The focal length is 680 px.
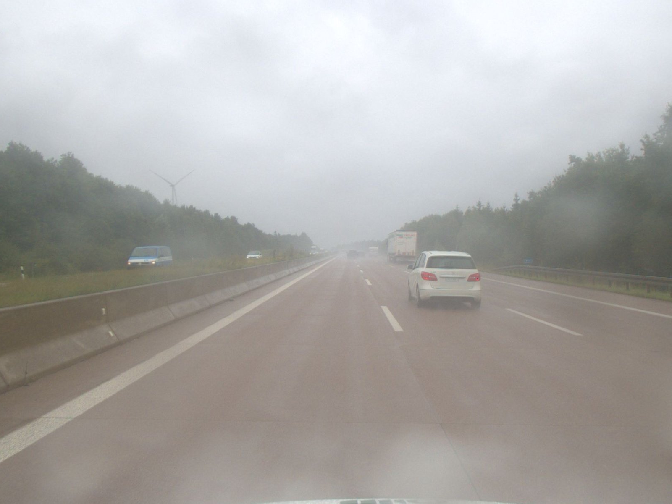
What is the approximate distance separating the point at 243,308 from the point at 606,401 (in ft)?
38.4

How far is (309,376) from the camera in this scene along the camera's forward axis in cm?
846

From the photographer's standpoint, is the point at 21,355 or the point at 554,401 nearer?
the point at 554,401

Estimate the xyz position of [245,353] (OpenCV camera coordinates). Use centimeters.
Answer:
(-135, 145, 1018)

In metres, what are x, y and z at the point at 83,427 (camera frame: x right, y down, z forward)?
(-2.16, 1.43, 5.87)

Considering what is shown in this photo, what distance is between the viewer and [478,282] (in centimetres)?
1695

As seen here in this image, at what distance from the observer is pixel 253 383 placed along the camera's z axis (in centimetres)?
772

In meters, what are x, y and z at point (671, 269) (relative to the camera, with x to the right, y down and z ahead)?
(11.55, 0.58, 23.00)

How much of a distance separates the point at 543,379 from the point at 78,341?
6.14 m

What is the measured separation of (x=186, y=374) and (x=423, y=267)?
9738mm

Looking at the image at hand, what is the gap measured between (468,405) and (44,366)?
4.95m

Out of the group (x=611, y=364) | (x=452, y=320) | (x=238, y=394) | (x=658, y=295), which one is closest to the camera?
(x=238, y=394)

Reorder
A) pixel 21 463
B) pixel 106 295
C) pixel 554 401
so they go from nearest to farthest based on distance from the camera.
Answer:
pixel 21 463 → pixel 554 401 → pixel 106 295

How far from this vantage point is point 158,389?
765 cm

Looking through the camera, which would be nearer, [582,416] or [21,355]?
[582,416]

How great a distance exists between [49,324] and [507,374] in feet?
19.1

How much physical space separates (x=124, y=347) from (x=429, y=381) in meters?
4.91

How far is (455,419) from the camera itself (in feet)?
20.6

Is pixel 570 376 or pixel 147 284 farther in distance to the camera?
pixel 147 284

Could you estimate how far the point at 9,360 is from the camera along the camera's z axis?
24.9ft

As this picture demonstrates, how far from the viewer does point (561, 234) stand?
47386 mm

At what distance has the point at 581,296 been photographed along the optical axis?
81.1 feet

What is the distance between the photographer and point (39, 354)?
826 centimetres
